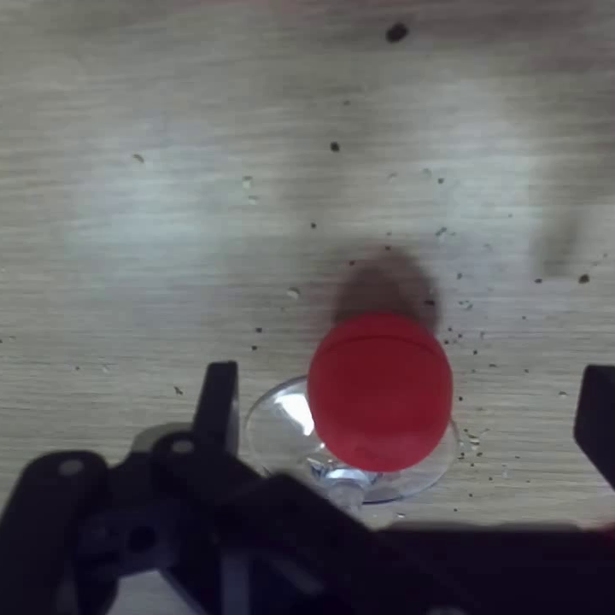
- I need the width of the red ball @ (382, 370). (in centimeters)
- 3.9 cm wide.
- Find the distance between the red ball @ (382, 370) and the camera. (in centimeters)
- Estimated at 16.3 cm.
